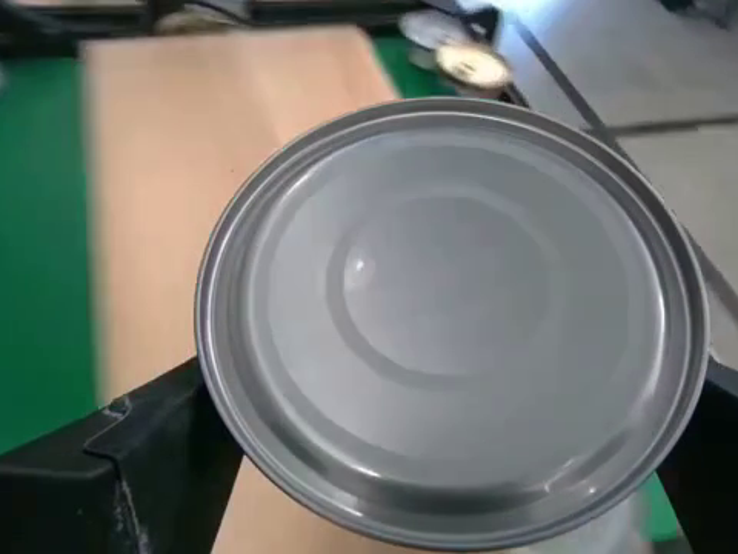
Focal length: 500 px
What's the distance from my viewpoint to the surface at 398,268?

87 mm

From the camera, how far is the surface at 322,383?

82 mm

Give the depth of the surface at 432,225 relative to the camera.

88 mm

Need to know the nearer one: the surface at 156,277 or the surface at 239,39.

the surface at 156,277

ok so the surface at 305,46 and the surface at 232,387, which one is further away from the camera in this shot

the surface at 305,46

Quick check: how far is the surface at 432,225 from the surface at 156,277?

203 mm

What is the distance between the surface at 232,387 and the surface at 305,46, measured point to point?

352 mm

